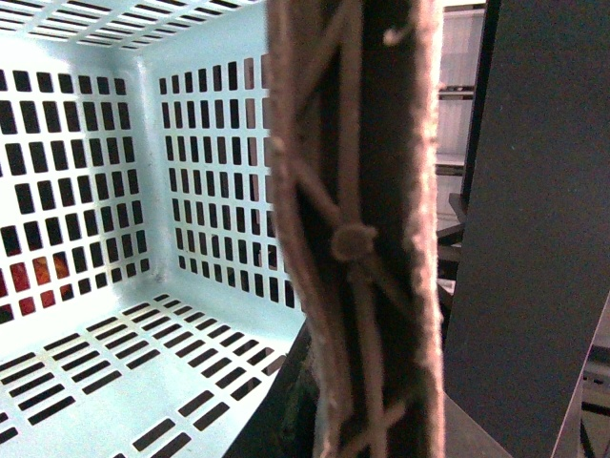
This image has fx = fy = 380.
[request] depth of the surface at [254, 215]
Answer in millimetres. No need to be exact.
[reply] 292 mm
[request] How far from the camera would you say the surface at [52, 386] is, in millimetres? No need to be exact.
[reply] 250 mm
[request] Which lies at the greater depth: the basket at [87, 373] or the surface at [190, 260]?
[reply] The surface at [190, 260]
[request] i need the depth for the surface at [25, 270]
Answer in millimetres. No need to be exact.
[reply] 270 mm
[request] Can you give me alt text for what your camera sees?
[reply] A pale plastic basket with slotted sides sits beside a blurry brown ribbed part in the foreground and a large dark panel.
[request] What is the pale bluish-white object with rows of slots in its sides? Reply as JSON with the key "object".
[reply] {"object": "plastic basket"}
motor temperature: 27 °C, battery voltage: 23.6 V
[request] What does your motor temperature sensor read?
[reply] My motor temperature sensor reads 27 °C.
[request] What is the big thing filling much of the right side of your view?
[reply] A dark, flat panel
